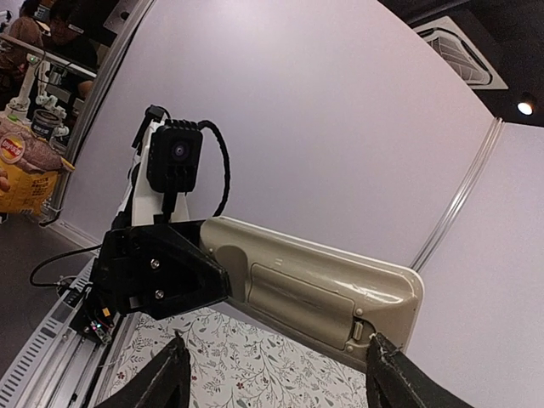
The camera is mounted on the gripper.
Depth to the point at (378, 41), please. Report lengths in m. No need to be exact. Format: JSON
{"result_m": 0.63}
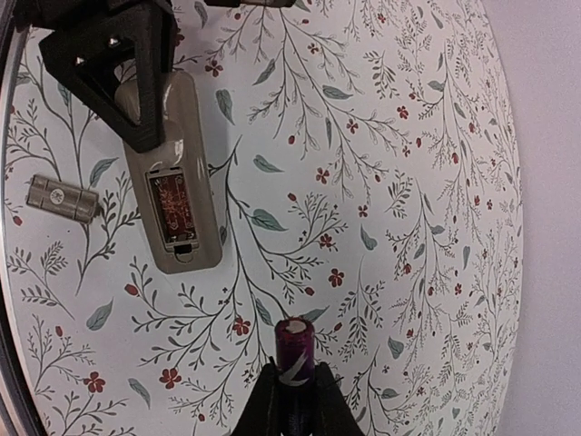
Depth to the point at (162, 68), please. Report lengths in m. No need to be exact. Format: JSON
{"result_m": 0.15}
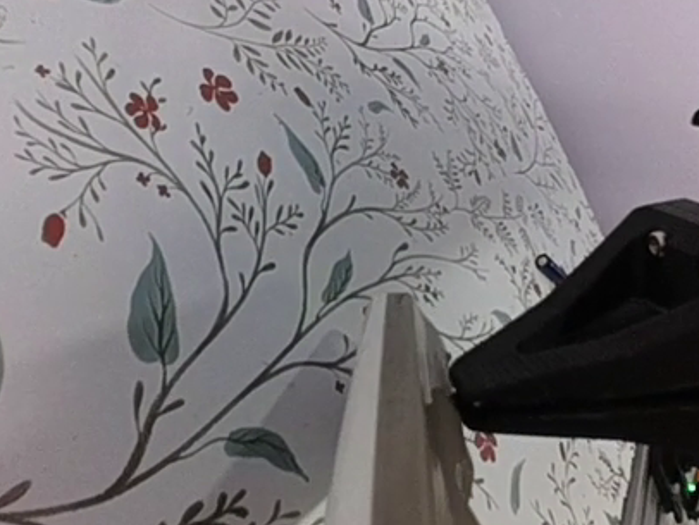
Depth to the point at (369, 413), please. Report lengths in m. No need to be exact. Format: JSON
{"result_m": 0.09}
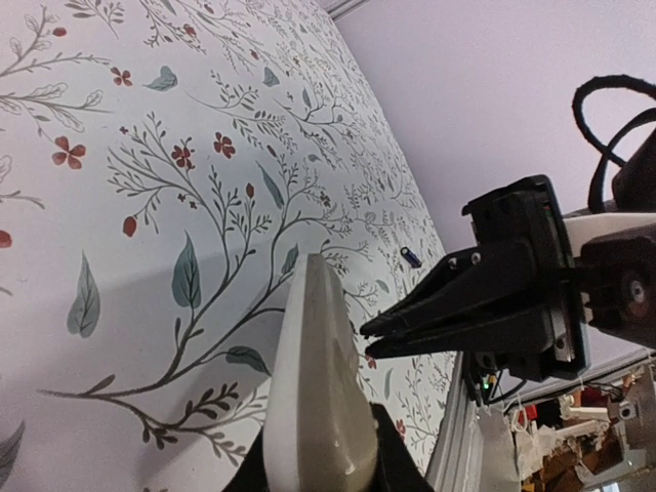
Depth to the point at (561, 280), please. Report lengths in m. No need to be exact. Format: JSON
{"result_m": 0.13}
